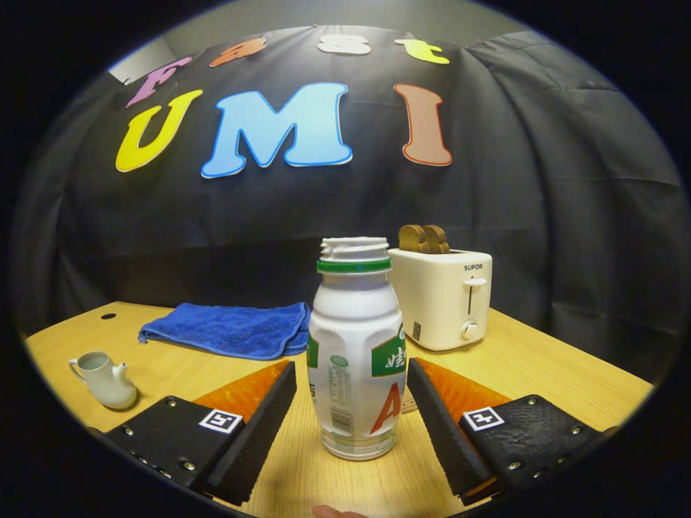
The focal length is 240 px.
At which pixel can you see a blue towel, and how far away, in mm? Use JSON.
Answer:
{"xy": [227, 329], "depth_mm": 339}

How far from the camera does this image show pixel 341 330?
9.1 cm

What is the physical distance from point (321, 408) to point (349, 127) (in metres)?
0.561

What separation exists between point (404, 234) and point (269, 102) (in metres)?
0.489

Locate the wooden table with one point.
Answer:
(536,367)

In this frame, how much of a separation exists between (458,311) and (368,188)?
13.25 inches

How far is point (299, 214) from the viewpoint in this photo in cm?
46.3

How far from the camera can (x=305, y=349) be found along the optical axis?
0.337m

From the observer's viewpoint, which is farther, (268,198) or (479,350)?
(268,198)

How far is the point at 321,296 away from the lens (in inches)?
3.95

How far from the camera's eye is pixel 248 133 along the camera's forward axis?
0.419m

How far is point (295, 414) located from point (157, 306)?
21.60 inches

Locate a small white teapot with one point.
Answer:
[104,382]

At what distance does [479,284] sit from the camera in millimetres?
270

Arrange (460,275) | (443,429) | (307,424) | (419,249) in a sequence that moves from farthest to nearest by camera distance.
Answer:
(419,249), (460,275), (307,424), (443,429)

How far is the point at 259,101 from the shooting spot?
0.413 m

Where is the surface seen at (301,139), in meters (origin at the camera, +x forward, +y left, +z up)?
(0.438, 0.098, 0.301)

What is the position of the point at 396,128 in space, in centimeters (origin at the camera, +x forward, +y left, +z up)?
(46.6, -12.1, 36.2)

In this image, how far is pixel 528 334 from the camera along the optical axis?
30.2 centimetres

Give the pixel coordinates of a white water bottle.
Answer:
(356,352)

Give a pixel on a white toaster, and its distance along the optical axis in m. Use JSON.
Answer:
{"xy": [443, 298], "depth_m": 0.287}

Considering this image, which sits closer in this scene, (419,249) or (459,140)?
(419,249)
